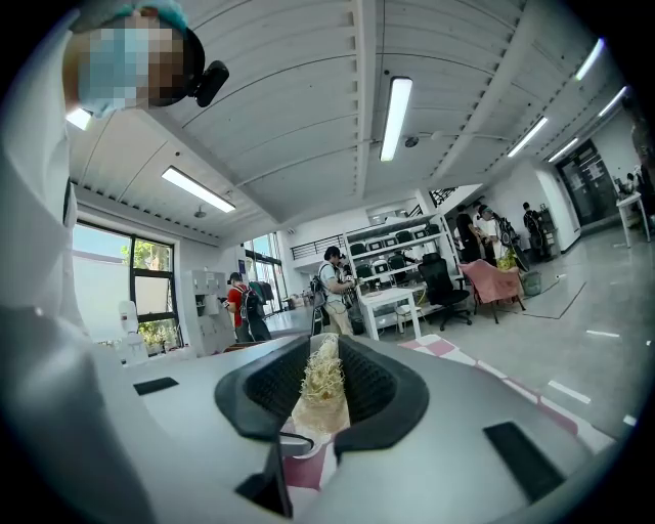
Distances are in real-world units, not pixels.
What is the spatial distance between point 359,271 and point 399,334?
121.0 centimetres

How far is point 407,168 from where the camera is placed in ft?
8.640

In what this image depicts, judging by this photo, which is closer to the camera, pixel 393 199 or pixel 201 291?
pixel 201 291

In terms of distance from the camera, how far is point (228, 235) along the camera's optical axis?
12.051 feet

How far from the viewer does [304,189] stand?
2.786m

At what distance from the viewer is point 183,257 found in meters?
2.568

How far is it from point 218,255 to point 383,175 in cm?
439.3

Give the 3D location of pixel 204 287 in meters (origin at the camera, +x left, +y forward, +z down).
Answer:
(2.365, 2.530, 0.537)

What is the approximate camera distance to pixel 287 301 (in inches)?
192.13

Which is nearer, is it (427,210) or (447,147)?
(447,147)

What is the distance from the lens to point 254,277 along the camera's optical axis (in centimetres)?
450.6

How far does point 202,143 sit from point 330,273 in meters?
2.212

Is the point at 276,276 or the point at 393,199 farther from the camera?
the point at 276,276

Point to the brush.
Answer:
(322, 385)

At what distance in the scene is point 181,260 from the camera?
250.7 centimetres

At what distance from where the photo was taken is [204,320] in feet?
7.732

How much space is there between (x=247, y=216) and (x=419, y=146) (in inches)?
142.81

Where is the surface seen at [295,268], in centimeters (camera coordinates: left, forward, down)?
(97.7, 486.2, 29.3)
